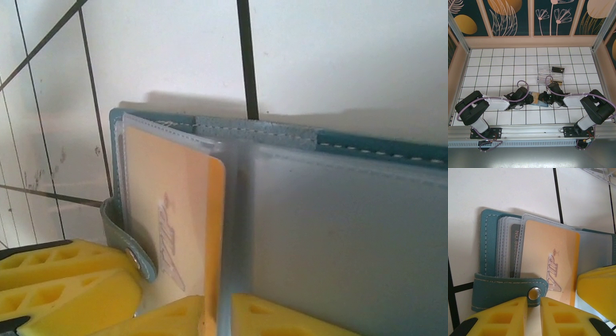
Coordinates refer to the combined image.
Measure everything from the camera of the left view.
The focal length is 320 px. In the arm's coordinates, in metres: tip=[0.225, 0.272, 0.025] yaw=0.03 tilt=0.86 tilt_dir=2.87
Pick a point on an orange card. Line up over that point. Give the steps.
Orange card: pixel (168, 191)
Where the gripper would land: (221, 309)
Error right in the image ≈ -0.024 m
Error up in the image ≈ 0.032 m
Image right, in the arm's axes = (cos(yaw), sin(yaw)) = (cos(0.03), sin(0.03)) = (1.000, 0.030)
Image up, in the arm's axes = (-sin(yaw), cos(yaw)) = (-0.030, 1.000)
Move = error right * image right + error up * image up = -0.024 * (1.000, 0.030) + 0.032 * (-0.030, 1.000) = (-0.025, 0.031) m
New position = tip + move = (0.225, 0.272) + (-0.025, 0.031) = (0.200, 0.303) m
Length of the move = sqrt((-0.025)^2 + 0.031^2) = 0.040 m
Lined up before the move (within 0.02 m)? 0.040 >= 0.02, so no
